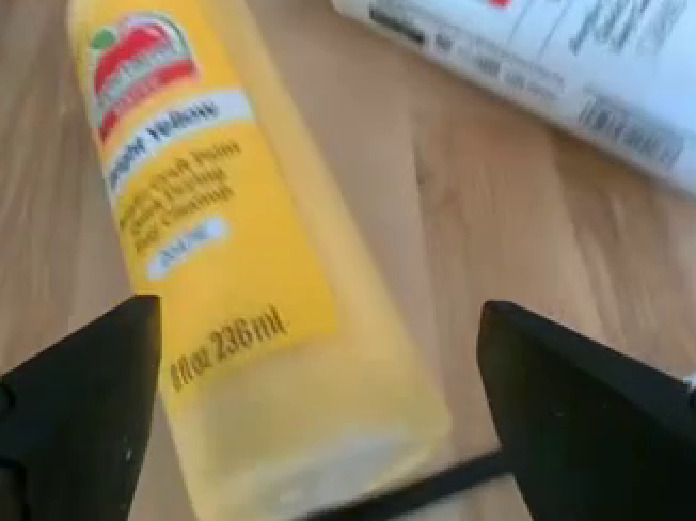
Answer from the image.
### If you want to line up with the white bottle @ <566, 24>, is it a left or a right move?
Looks like right.

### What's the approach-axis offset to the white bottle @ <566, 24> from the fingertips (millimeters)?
97 mm more.

